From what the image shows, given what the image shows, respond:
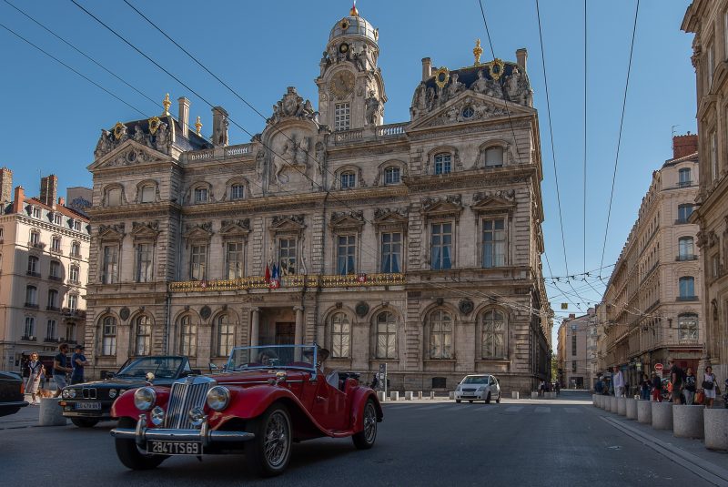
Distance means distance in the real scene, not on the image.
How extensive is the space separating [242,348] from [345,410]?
6.56 feet

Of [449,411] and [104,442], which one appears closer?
[104,442]

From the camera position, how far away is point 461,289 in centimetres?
4066

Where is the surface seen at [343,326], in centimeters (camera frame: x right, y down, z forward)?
(-124, 503, 4409)

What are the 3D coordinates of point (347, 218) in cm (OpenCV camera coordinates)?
(-104, -157, 4472)

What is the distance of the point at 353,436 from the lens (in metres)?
10.9

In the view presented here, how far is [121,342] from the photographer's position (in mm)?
49031

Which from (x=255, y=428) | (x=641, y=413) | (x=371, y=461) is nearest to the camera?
(x=255, y=428)

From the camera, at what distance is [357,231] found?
4472 cm

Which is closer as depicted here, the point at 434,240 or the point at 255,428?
the point at 255,428

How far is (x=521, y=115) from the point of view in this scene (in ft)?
132

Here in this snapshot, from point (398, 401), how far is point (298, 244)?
51.0 ft

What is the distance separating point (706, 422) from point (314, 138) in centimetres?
3746

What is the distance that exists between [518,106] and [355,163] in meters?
10.8

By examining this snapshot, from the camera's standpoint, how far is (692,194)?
5369 centimetres

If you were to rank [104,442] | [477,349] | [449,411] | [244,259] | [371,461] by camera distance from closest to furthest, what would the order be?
[371,461] < [104,442] < [449,411] < [477,349] < [244,259]

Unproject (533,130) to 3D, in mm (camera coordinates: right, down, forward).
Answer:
(9716, -6460, 41531)

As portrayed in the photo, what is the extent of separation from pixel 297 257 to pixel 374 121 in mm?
10181

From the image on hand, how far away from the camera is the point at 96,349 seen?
49.7m

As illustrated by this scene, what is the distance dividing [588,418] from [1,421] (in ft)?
52.4

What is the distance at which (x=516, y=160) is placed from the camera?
40.3 metres

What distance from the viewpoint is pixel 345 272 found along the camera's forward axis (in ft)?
147

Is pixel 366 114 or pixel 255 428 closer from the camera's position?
pixel 255 428
